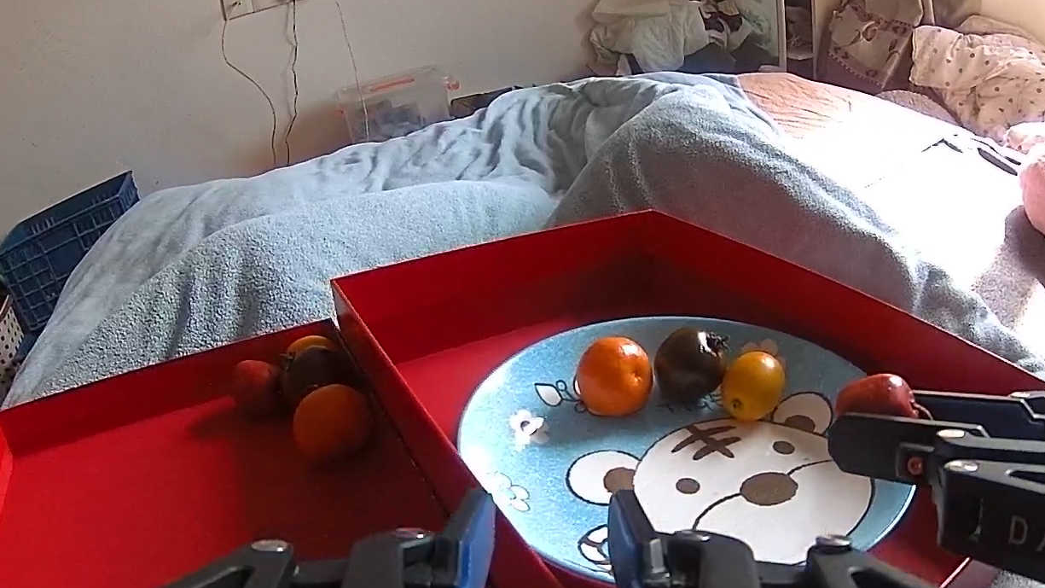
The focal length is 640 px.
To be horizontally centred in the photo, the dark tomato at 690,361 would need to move left.
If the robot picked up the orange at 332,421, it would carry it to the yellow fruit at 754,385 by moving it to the right in the frame.
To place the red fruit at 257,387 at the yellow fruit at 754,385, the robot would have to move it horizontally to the right in the image.
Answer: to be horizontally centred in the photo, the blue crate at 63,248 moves right.
